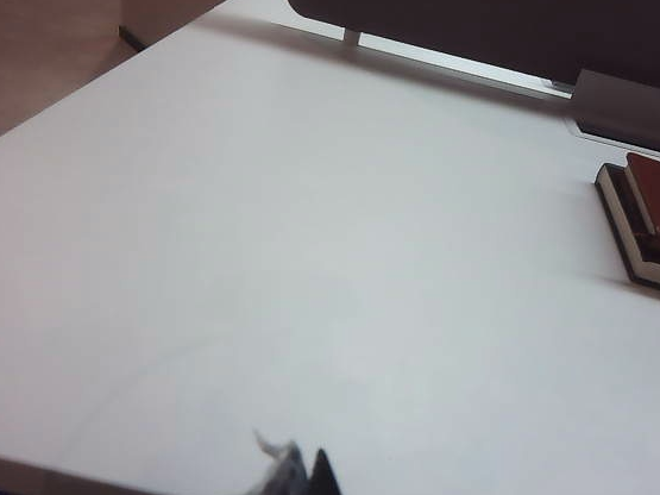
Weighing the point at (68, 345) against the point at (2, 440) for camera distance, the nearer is the point at (2, 440).
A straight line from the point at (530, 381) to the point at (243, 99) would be 0.384 m long.
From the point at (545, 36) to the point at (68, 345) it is 0.693 m.
